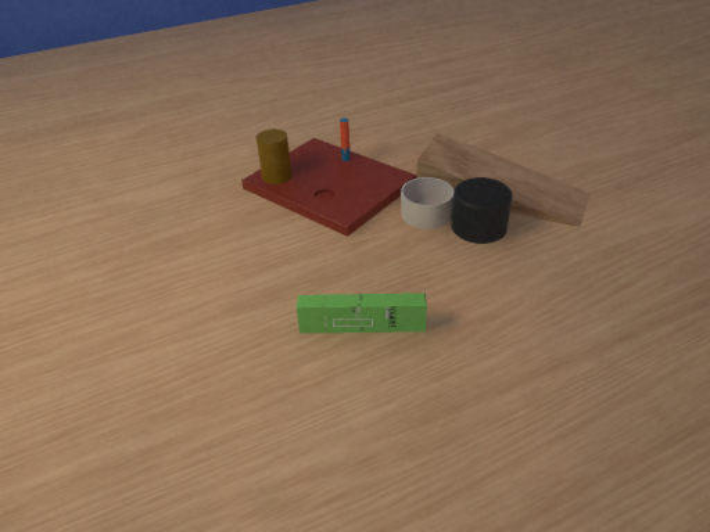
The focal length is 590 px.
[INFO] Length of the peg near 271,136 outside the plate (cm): 3.6
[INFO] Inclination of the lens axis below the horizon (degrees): 40
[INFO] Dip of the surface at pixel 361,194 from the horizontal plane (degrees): 0
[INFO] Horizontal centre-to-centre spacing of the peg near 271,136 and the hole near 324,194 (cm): 4.9
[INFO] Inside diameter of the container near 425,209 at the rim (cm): 3.6
